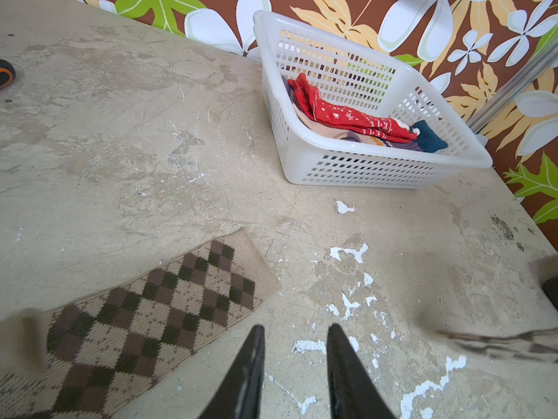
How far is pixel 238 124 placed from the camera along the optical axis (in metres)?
0.35

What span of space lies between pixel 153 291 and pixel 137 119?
0.20m

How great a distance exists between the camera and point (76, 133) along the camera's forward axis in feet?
0.87

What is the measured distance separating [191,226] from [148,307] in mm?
78

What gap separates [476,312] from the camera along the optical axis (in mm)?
302

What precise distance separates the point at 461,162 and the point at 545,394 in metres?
0.29

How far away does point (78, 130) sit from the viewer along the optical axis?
0.27 metres

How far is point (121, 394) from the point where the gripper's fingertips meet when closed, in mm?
144

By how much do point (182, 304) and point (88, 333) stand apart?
2.33 inches

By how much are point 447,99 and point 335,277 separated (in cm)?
67.5

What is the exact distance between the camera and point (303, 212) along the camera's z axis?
0.995 feet

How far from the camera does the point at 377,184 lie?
0.35m

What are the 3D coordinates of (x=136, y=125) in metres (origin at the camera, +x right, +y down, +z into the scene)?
(-0.167, -0.093, 0.294)

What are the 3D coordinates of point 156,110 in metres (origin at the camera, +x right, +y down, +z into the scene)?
(-0.157, -0.120, 0.318)

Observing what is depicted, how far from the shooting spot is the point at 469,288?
0.32 meters

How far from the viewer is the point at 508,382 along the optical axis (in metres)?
0.26

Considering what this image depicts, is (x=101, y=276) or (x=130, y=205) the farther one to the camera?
(x=130, y=205)

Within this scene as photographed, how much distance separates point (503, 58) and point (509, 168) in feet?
0.91

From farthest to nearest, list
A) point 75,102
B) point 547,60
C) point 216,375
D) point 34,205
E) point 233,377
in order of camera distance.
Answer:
point 547,60 > point 75,102 > point 34,205 > point 216,375 > point 233,377

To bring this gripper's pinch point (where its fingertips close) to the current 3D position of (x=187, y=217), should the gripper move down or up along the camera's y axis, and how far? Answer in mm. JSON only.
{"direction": "up", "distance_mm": 42}

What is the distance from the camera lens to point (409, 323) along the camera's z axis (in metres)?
0.26

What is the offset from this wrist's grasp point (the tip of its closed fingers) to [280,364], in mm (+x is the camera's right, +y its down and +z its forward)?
(-6, 76, 110)

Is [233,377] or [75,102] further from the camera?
[75,102]

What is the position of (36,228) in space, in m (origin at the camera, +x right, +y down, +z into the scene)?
(-0.195, 0.014, 0.207)

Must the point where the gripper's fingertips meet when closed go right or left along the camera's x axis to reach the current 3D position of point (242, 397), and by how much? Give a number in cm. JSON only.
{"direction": "left", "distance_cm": 1.8}

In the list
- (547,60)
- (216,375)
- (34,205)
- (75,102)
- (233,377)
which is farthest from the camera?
(547,60)

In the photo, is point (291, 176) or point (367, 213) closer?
point (291, 176)
